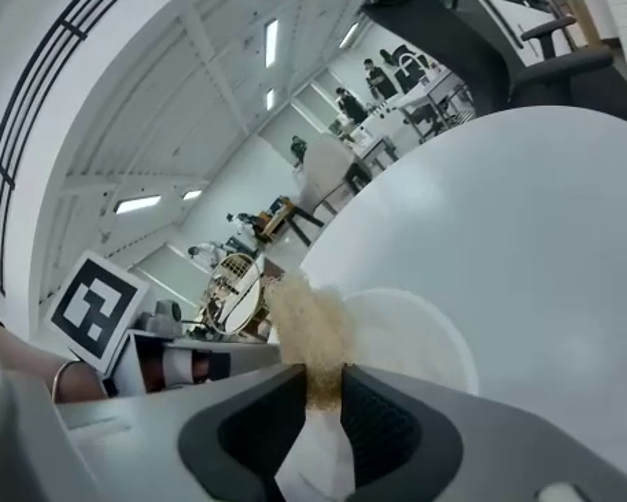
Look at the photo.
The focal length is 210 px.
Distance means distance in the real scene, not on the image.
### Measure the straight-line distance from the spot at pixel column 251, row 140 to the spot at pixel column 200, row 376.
6618mm.

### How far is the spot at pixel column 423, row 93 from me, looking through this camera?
1414mm.

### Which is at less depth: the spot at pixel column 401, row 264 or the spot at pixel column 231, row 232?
The spot at pixel column 401, row 264.

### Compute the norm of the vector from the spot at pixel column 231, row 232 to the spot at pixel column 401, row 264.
6822mm.

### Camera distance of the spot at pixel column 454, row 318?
117mm.

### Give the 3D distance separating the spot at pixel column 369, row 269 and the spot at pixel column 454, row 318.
120mm.

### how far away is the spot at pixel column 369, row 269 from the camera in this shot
231mm.

